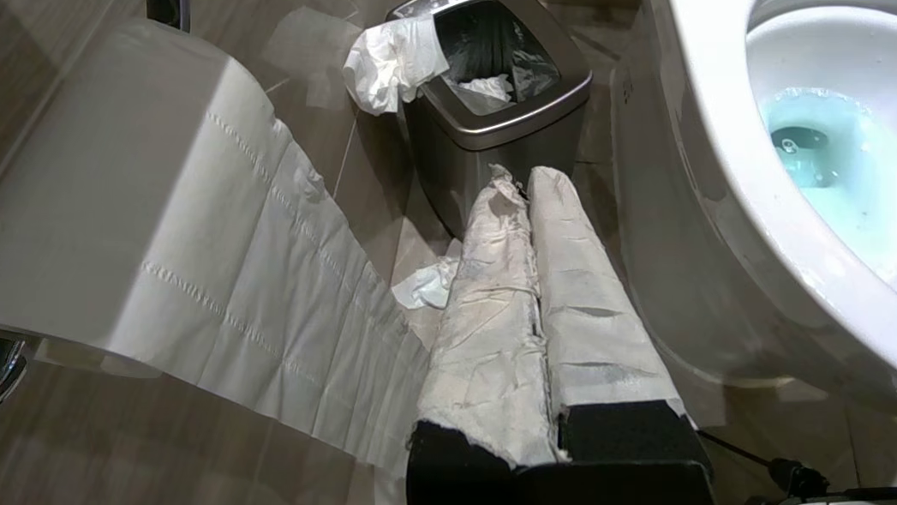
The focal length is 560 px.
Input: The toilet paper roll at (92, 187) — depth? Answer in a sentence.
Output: The toilet paper roll at (92, 187) has a depth from the camera of 16.4 cm.
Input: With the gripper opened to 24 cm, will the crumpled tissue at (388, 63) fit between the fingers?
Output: Yes.
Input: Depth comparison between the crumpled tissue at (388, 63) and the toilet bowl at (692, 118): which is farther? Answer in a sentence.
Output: Of the crumpled tissue at (388, 63) and the toilet bowl at (692, 118), the one farther from the camera is the crumpled tissue.
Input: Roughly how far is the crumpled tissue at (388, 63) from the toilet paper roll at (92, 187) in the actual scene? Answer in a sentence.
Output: In the real scene, the crumpled tissue at (388, 63) and the toilet paper roll at (92, 187) are separated by 46.3 cm, point to point.
